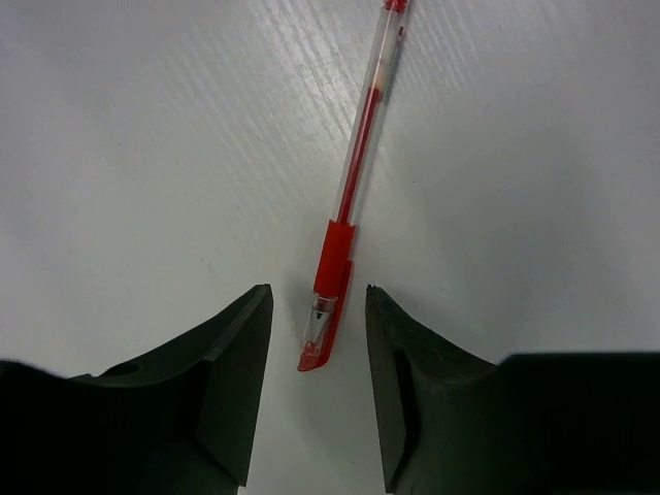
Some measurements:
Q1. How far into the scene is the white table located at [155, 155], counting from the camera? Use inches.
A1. 6.6 in

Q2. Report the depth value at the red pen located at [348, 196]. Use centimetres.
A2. 15.5 cm

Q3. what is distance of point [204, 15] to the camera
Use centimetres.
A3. 15.2 cm

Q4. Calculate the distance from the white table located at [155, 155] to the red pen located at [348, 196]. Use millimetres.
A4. 84 mm

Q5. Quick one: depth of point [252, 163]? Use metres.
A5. 0.161 m

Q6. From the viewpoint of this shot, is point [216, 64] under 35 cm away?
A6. yep

